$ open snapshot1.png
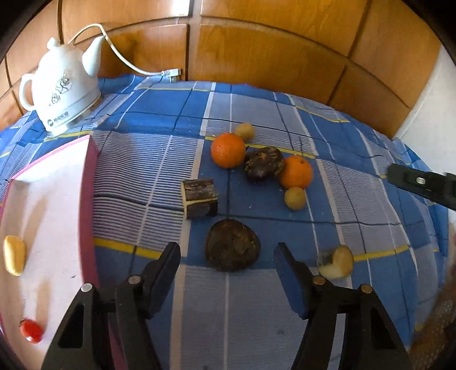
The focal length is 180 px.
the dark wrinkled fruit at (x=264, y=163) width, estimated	0.045 m.
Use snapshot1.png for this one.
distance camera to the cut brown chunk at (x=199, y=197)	0.135 m.
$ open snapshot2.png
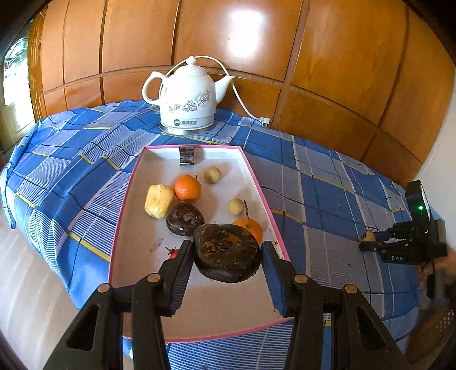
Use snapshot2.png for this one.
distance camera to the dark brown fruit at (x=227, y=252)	0.105 m.
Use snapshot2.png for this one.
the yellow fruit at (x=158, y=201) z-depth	0.212 m.
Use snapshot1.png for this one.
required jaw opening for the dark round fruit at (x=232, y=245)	0.044 m.
